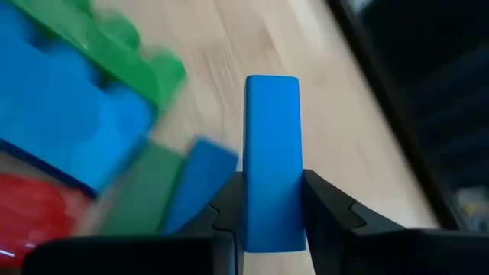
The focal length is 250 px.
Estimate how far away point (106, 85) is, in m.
0.118
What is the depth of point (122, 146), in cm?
10.7
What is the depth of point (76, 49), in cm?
11.3
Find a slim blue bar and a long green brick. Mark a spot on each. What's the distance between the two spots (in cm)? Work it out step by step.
Slim blue bar: at (276, 234), depth: about 9.4 cm
Long green brick: at (138, 211), depth: about 11.6 cm
Offset in the image plane: about 6.2 cm
Depth offset = 11.6 - 9.4 = 2.2 cm
Total distance = sqrt(offset in the image plane^2 + depth offset^2) = sqrt(6.2^2 + 2.2^2) = 6.6 cm
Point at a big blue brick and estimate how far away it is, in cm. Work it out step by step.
Location: (75, 125)
Edges: (18, 153), (81, 56)
Size in the image = sqrt((81 - 18)^2 + (153 - 56)^2) = 116 px
Real size: about 4.9 cm
Depth = focal length * real size / size in the image = 250 * 4.9 / 116 = 10.6 cm
